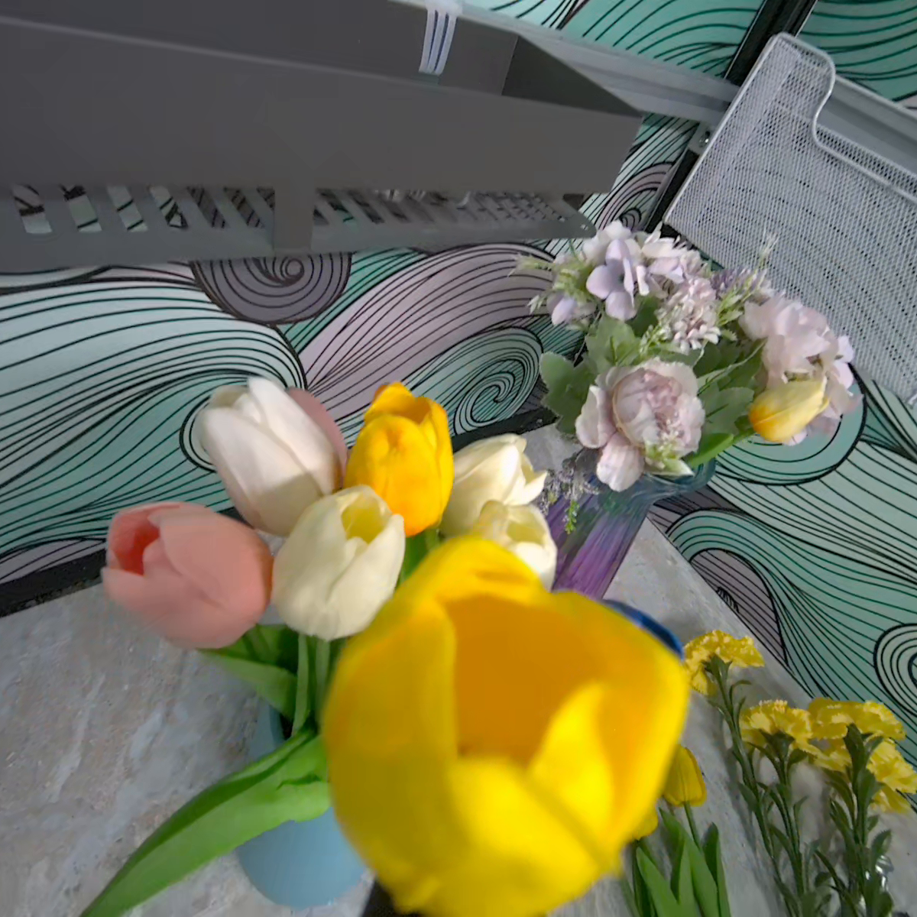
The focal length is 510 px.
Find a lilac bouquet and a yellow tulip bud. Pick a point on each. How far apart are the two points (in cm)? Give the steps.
Lilac bouquet: pixel (713, 364), depth ~ 37.5 cm
Yellow tulip bud: pixel (784, 409), depth ~ 33.2 cm
Offset in the image plane ~ 4.2 cm
Depth offset = 37.5 - 33.2 = 4.3 cm
Total distance = sqrt(offset in the image plane**2 + depth offset**2) = sqrt(4.2**2 + 4.3**2) = 6.0 cm
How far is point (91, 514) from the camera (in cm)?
43.4
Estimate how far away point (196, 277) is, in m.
0.36
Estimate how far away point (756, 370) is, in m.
0.35
